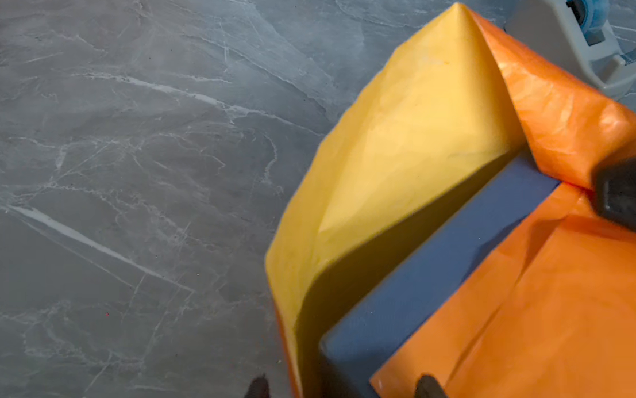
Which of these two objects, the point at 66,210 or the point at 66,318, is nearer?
the point at 66,318

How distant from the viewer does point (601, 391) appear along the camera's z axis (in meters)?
0.096

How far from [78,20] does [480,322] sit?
0.397 meters

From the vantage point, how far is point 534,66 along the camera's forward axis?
12.2 centimetres

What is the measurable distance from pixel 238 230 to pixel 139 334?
0.252 feet

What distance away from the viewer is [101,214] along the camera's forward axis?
263mm

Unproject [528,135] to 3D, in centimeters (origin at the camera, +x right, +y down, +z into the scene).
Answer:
(7.2, -2.1, 12.7)

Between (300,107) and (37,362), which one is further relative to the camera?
(300,107)

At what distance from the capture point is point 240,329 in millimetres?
231

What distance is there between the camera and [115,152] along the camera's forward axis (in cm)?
28.7

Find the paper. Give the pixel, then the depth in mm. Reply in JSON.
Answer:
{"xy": [582, 348], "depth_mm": 101}

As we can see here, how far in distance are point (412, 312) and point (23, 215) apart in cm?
26.4

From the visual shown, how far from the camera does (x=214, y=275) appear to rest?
0.246m

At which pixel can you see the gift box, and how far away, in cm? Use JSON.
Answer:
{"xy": [433, 271], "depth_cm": 11.4}

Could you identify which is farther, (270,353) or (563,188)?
(270,353)

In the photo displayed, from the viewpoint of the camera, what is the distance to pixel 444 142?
13.1 centimetres

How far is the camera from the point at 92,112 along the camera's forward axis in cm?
30.3

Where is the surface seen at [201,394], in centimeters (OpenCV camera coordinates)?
(-6.1, 9.6, 21.5)

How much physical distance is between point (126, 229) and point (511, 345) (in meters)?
0.235
